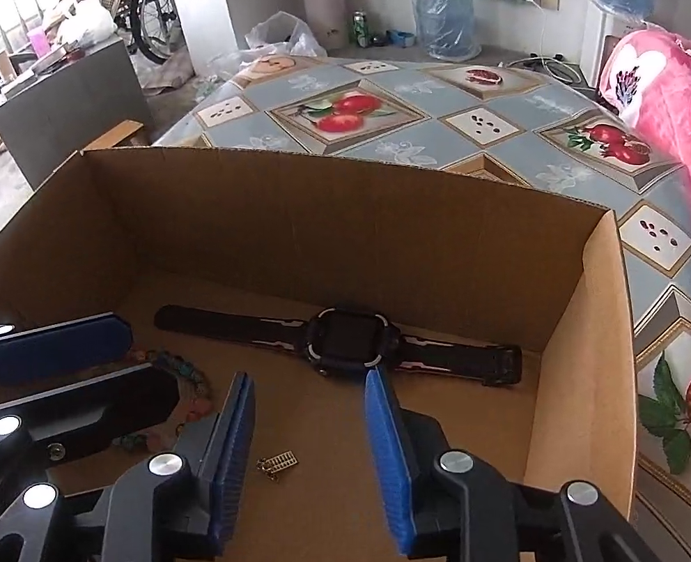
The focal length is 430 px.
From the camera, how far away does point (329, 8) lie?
1687 millimetres

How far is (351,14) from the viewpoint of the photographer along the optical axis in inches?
71.81

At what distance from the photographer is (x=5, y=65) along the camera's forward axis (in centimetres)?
110.4

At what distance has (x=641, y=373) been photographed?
21.3cm

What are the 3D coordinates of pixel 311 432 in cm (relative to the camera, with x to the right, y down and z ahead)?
(-1.7, 8.3, 22.4)

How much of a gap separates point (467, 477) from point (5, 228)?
25.4 centimetres

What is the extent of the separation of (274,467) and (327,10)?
2.00 metres

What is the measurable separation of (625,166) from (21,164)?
67.49 inches

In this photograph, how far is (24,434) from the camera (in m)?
0.08

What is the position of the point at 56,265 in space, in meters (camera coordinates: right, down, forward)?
(-0.184, -0.010, 0.229)

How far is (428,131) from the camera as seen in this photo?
1.342 ft

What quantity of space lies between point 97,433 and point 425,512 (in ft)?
0.27

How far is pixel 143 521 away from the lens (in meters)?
0.06

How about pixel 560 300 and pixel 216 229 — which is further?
pixel 216 229

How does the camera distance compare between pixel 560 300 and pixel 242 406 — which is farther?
pixel 560 300

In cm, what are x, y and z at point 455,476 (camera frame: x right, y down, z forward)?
(2.2, 3.7, 7.5)

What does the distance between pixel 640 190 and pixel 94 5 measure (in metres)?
1.87

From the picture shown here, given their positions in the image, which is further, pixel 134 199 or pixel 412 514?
pixel 134 199

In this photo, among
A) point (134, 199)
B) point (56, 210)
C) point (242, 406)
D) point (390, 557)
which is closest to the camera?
point (242, 406)

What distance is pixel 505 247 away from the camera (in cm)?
18.9

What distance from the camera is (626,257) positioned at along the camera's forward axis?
275 millimetres

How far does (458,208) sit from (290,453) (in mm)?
151

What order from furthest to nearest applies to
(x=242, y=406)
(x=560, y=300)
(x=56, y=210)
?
1. (x=56, y=210)
2. (x=560, y=300)
3. (x=242, y=406)
